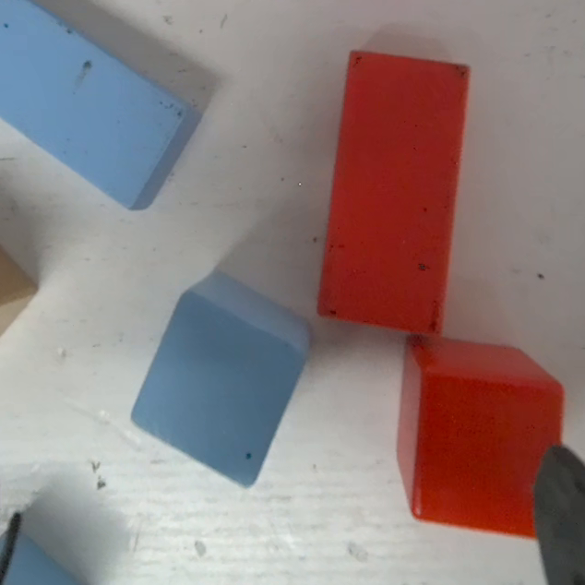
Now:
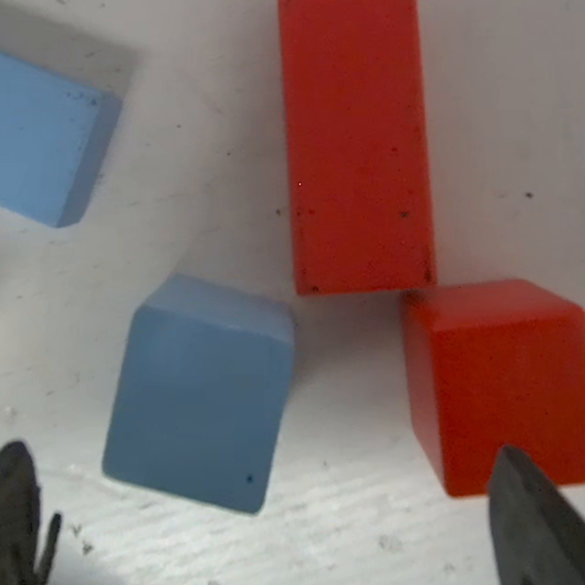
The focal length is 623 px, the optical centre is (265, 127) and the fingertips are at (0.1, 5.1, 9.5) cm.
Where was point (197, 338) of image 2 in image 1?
[227, 328]
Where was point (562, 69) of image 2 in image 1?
out of view
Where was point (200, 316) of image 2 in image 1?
[233, 312]
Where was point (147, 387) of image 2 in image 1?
[178, 359]
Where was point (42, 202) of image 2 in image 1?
[122, 186]
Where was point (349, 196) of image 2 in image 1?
[377, 241]
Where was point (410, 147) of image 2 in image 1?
[438, 210]
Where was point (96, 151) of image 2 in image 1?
[172, 154]
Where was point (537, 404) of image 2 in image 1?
[507, 461]
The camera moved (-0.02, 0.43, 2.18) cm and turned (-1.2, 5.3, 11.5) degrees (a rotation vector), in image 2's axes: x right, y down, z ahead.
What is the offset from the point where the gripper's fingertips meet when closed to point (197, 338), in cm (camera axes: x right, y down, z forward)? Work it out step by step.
In image 1: (227, 328)
Lens distortion: small
With the camera's turn undone = (227, 328) rotated by (1.2, -5.3, -11.5) degrees = (209, 324)
Shift in y = 324 - 338 = -14 px
Pixels from centre = 324 - 127 = 197 px
Depth = (focal length * move down - pixels from centre * move ahead) / shift = (623 * 0.43 - 197 * 2.18) / (-14) = (267.89 - 429.46) / (-14) = -161.57 / (-14) = 11.5 cm
Right of the camera: about -1.3 cm
Down from the camera: about 3.6 cm
Offset = (right, down, depth) - fingertips = (-1.3, 3.6, 11.5) - (0.1, 5.1, 9.5) = (-1.4, -1.5, 2.0) cm
Would closing now pinch that exact spot? no
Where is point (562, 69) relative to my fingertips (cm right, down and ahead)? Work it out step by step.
In image 1: out of view, so can't triangulate
Depth by eye: about 14.3 cm
Right of the camera = (x - centre x) * depth / focal length = (562 - 265) * 14.3 / 623 = 6.8 cm
Down from the camera = (y - centre y) * depth / focal length = (69 - 127) * 14.3 / 623 = -1.3 cm
Offset = (right, down, depth) - fingertips = (6.8, -1.3, 14.3) - (0.1, 5.1, 9.5) = (6.7, -6.4, 4.8) cm
Would closing now pinch that exact spot? no
